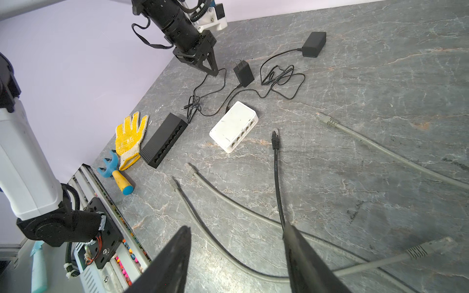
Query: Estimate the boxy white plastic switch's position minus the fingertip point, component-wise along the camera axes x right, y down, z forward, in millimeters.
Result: [8, -95, 269]
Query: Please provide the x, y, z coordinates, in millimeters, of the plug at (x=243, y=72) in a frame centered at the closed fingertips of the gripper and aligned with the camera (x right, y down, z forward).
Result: [17, -208, 312]
